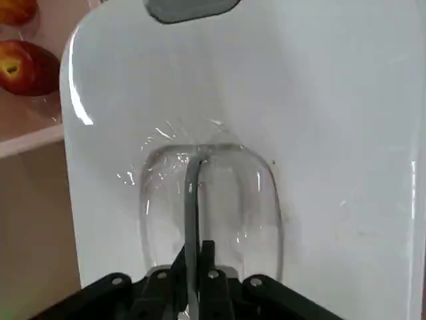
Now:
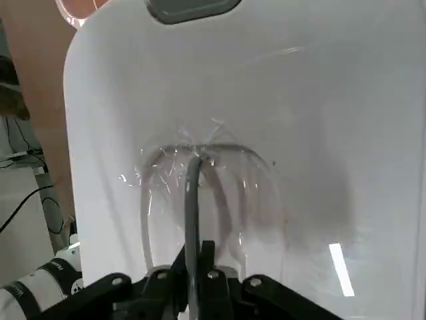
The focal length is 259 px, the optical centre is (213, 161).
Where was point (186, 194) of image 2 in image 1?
moved
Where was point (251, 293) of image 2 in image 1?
on the gripper
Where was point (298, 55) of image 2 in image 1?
hidden
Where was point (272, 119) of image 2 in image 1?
hidden
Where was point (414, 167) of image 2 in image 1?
hidden
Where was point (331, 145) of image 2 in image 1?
hidden
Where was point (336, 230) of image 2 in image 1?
out of view
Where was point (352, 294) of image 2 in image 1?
out of view
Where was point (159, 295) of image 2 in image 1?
on the gripper
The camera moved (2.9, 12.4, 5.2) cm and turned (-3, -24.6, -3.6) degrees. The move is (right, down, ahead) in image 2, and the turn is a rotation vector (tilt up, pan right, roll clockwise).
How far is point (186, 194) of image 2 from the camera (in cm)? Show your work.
Same point in image 1: it moved, so can't triangulate
Estimated depth ≈ 16.3 cm
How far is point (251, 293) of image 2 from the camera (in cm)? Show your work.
Same point in image 1: it moves with the camera, so can't triangulate
Estimated depth ≈ 9.8 cm
